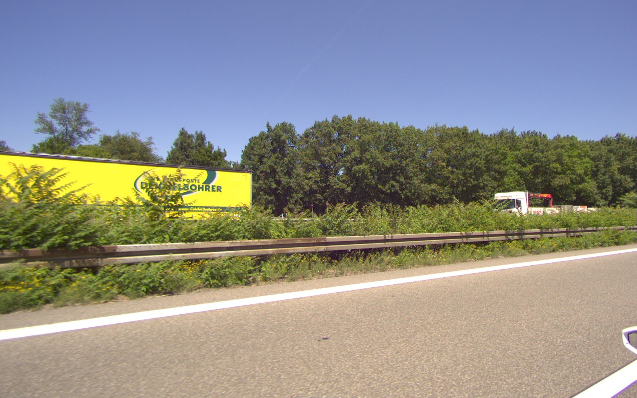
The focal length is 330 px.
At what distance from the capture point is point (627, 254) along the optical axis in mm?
10238

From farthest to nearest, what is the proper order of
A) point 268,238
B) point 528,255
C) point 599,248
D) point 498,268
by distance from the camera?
1. point 599,248
2. point 528,255
3. point 498,268
4. point 268,238

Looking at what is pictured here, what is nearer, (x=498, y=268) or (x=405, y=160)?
(x=498, y=268)

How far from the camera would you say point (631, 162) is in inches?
2988

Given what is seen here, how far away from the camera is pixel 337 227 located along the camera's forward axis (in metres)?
8.07

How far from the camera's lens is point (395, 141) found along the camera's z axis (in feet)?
188

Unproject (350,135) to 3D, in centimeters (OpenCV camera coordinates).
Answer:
(524, -1109, 5726)

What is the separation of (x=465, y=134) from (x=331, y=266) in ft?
212

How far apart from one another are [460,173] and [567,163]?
25972 millimetres

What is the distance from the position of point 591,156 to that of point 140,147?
305 ft

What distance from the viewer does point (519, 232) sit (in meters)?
11.4

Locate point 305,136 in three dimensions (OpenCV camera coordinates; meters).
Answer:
(-2.82, -11.35, 59.31)

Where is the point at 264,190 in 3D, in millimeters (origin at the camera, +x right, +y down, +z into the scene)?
(-3419, -650, 19737)

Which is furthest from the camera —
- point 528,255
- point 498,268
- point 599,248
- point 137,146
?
point 137,146

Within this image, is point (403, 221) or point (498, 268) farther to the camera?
point (403, 221)

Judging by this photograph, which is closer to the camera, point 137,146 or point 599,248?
point 599,248

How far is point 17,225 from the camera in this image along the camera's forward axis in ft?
16.2

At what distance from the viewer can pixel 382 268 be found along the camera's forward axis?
7309mm

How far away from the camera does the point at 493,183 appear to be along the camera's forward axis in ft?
192

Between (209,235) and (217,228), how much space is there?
21cm

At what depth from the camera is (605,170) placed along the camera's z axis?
252 ft

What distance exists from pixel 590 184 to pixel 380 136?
4679 centimetres

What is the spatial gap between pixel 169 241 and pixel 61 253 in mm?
1506
